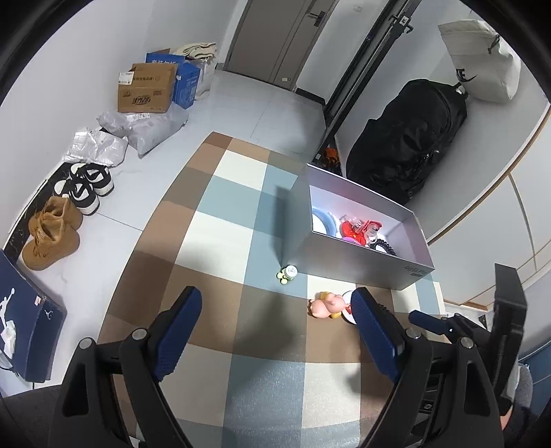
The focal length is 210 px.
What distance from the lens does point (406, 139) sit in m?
0.412

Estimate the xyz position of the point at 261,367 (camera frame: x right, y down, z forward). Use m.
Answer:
(-0.011, 0.105, 0.145)

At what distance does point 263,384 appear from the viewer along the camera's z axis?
5.38 inches

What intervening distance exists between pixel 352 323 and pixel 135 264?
216 mm

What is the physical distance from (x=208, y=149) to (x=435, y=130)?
1.609 ft

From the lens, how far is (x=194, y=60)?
0.886 m

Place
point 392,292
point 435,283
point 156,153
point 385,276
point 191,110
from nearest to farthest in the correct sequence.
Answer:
point 385,276 → point 392,292 → point 435,283 → point 156,153 → point 191,110

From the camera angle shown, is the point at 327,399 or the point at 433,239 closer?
the point at 327,399

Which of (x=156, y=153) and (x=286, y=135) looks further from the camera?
(x=286, y=135)

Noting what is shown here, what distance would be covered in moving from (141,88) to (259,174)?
2.883 ft

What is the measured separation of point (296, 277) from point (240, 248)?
6.2cm

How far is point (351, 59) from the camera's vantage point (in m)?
1.543

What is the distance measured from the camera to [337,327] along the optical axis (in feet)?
0.619

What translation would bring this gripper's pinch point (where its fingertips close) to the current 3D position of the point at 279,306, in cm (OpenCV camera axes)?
(0.5, 2.9, 5.3)

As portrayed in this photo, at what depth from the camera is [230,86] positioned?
4.989ft

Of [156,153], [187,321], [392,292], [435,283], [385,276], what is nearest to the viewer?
[187,321]

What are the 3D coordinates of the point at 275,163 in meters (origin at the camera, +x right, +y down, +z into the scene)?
(0.001, -0.108, 0.307)

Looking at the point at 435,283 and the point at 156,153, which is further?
the point at 156,153

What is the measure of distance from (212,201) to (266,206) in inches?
2.49

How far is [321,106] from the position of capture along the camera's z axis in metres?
2.014

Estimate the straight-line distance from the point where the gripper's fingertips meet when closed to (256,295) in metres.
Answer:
0.056

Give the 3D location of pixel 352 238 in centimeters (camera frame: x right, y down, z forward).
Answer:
(9.7, 0.4, 25.4)

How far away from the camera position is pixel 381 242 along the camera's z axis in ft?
0.922

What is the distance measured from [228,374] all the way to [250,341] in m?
0.034

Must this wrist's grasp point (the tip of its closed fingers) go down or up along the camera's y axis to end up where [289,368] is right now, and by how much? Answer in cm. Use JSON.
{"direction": "down", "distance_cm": 7.6}

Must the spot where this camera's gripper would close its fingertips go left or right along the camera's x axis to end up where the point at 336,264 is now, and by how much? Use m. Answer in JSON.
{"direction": "right", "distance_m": 0.060}

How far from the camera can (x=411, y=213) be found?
0.856ft
